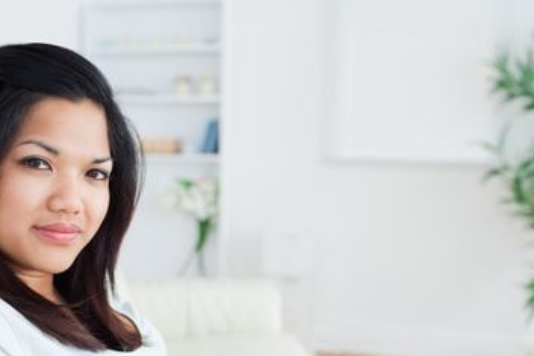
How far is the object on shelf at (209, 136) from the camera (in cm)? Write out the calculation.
Edges: (211, 119), (209, 153)
True span ≈ 16.8 cm
Span in pixels = sqrt((211 - 209)^2 + (153 - 119)^2) = 34 px
Focal length ≈ 760 px
Distance = focal length * true span / span in pixels = 760 * 16.8 / 34 = 375.5 cm
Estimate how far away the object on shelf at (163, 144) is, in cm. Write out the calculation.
Edges: (141, 145), (181, 145)
True span ≈ 19.7 cm
Span in pixels = 181 - 141 = 40 px
Distance = focal length * true span / span in pixels = 760 * 19.7 / 40 = 374.3 cm
